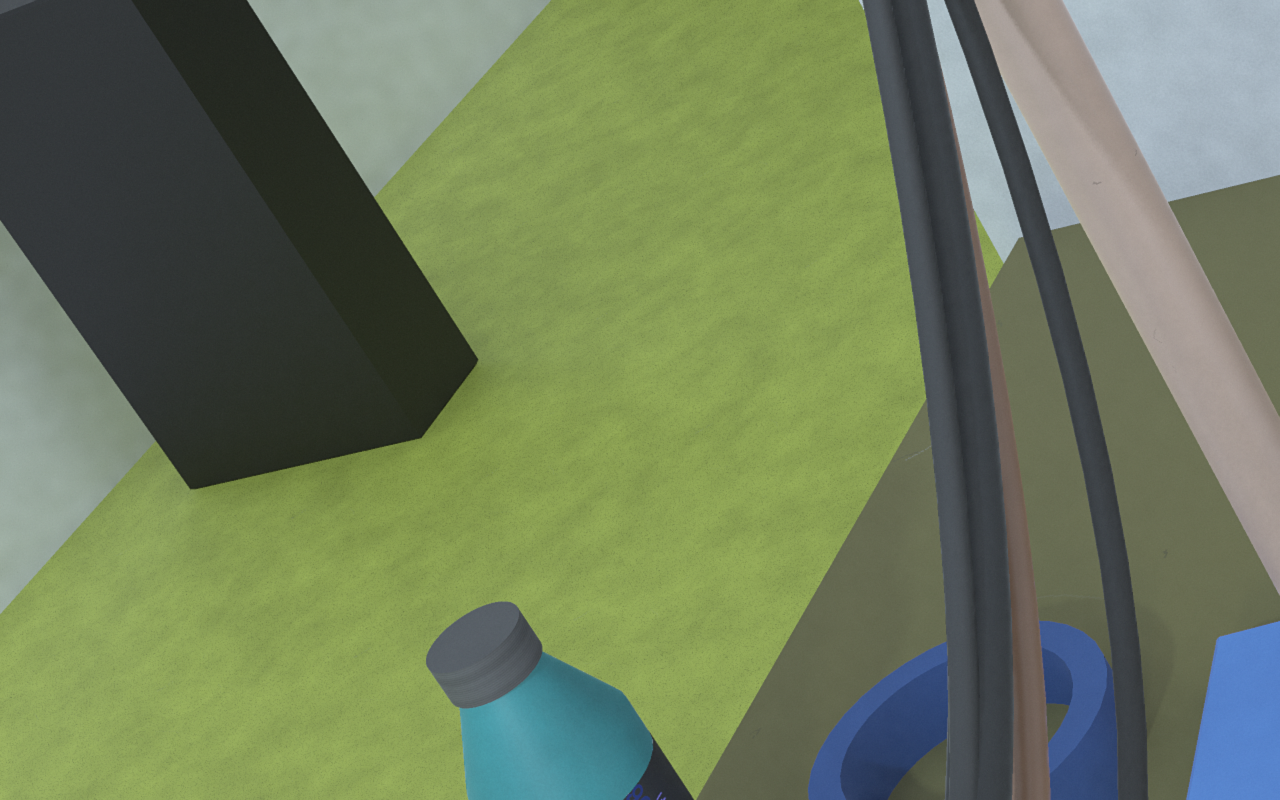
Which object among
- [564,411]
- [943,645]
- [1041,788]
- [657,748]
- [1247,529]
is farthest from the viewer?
[564,411]

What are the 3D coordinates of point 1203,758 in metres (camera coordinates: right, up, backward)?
(0.155, -0.099, -0.854)

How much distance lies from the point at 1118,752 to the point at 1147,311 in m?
0.140

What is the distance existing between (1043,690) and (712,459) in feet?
7.523

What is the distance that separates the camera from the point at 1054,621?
979 millimetres

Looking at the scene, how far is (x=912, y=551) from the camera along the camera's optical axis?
3.483 ft

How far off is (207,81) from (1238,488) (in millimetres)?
2469

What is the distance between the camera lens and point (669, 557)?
2.807 meters

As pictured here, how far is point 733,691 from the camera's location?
100.48 inches

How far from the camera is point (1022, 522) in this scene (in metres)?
0.649

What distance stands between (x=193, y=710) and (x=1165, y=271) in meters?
2.387

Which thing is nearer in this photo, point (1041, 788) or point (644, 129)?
point (1041, 788)

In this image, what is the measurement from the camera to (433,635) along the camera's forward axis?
9.588ft

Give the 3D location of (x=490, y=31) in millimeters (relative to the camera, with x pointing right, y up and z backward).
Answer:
(-207, 510, -4296)

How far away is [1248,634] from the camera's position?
892 millimetres

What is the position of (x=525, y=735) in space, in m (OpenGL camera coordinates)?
(-0.031, -0.092, -0.852)

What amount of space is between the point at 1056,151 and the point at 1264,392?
3.52 inches

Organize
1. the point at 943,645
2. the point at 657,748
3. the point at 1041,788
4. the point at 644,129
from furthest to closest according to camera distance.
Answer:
the point at 644,129 > the point at 943,645 > the point at 657,748 > the point at 1041,788

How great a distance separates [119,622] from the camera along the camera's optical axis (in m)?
3.338

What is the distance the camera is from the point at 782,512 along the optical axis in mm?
2767

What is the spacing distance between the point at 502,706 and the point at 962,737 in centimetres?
27.1

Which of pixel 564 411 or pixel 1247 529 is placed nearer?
pixel 1247 529
